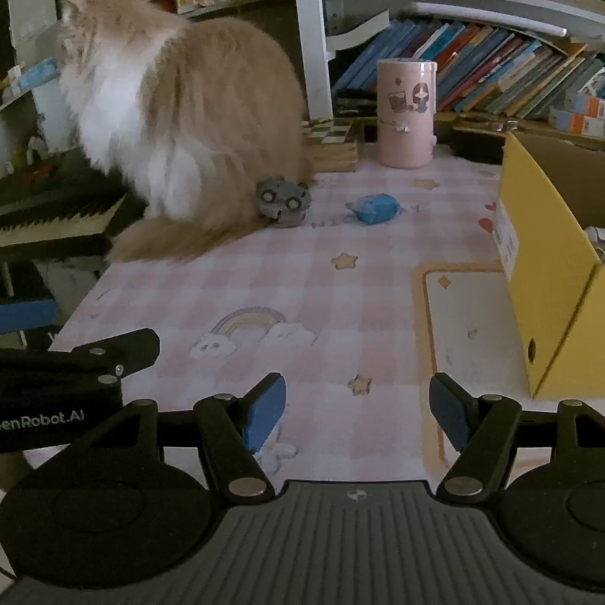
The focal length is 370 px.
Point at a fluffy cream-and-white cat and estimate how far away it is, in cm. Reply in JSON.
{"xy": [182, 114], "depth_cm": 31.4}
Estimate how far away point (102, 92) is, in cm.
27.2
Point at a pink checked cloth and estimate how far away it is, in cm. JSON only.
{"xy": [319, 271], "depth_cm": 34.4}
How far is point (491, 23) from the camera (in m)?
0.515
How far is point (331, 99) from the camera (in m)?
0.612
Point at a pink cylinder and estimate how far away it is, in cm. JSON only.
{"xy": [405, 114], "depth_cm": 46.3}
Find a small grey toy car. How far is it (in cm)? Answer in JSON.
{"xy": [282, 200], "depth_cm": 38.4}
